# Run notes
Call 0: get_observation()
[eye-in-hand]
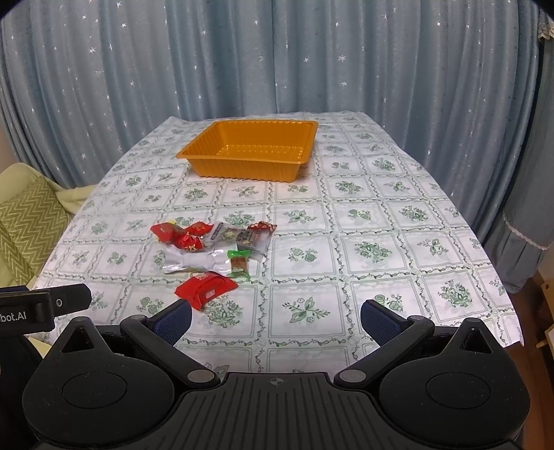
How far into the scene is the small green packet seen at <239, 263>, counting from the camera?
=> 13.3 in.
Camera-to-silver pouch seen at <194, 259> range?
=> 13.4 in.
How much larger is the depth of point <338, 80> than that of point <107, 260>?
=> 17.3 in.
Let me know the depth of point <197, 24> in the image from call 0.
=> 26.2 in.
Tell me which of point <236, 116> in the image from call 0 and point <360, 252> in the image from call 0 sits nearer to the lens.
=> Point <360, 252> in the image from call 0.
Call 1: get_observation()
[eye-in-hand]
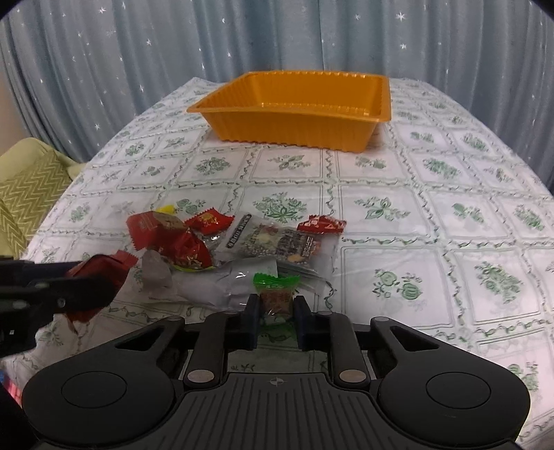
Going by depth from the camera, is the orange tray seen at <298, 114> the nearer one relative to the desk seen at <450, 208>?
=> No.
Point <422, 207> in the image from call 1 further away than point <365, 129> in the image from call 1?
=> No.
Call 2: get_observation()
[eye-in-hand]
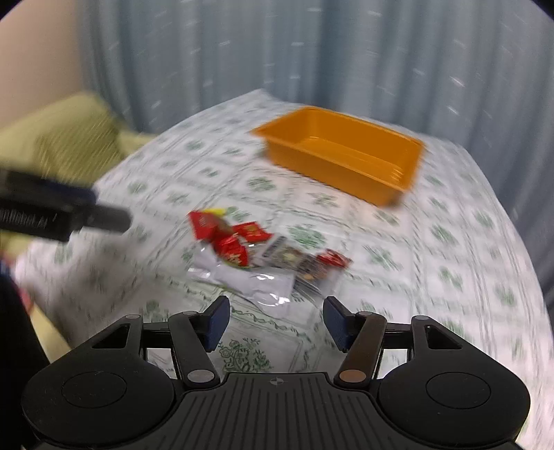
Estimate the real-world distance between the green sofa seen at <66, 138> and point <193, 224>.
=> 40.5 in.
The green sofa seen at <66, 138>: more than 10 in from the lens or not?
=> Yes.
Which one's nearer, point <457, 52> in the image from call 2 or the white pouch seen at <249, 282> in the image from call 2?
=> The white pouch seen at <249, 282> in the image from call 2.
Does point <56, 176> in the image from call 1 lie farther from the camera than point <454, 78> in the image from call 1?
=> Yes.
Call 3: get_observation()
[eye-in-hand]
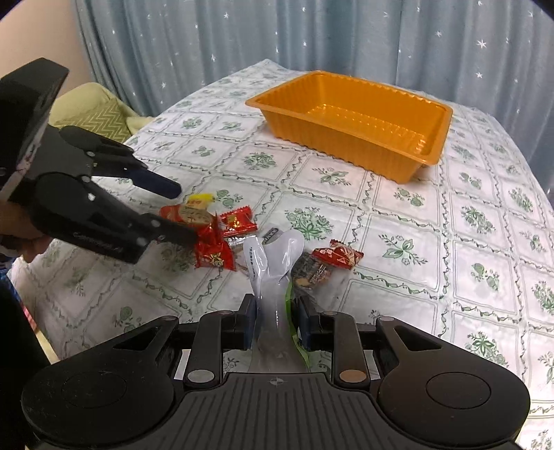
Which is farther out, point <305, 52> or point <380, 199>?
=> Point <305, 52>.
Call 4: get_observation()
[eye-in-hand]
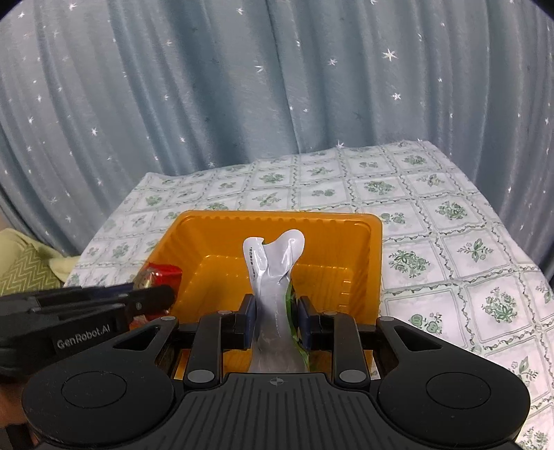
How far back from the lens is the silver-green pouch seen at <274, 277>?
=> 5.6 in.
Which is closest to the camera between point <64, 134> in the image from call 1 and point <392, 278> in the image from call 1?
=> Point <392, 278> in the image from call 1.
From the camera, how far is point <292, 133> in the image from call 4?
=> 22.7 in.
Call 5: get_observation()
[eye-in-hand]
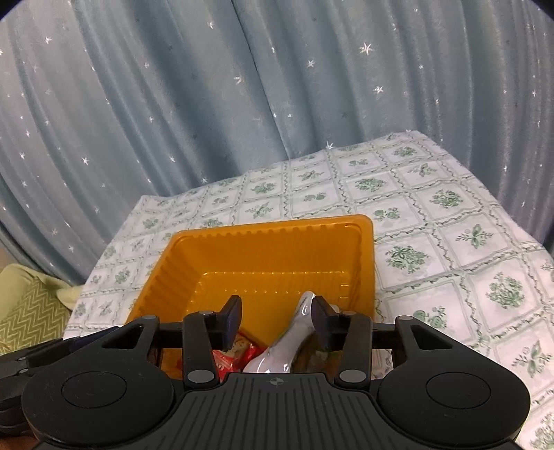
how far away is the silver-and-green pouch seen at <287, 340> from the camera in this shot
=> 9.5 in.
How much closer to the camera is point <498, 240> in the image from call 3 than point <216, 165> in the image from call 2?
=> 8.9 in.
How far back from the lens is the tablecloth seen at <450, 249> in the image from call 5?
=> 10.5 in.
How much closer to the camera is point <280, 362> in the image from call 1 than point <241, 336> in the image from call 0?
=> 4.9 in.
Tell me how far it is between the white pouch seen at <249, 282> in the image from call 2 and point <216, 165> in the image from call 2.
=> 11.1 in.
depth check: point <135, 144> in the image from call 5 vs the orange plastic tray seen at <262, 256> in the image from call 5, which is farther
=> Point <135, 144> in the image from call 5.
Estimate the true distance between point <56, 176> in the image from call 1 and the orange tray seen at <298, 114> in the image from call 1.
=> 44.7 in.
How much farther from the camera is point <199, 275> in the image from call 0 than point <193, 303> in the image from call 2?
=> 2.6 in.
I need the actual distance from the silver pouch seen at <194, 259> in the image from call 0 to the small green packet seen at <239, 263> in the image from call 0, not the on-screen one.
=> 2.5 in.
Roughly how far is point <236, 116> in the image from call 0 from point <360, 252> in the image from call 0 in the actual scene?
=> 33.2 in.
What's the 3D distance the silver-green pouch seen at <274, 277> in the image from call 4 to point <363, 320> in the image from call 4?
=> 3.9 in.
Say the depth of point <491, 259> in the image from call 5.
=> 9.0 in.
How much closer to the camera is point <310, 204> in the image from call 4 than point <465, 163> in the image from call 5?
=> 8.5 in.
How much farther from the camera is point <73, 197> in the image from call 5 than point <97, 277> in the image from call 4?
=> 10.2 in.
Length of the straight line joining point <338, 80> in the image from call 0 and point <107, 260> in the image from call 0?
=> 36.4 in.
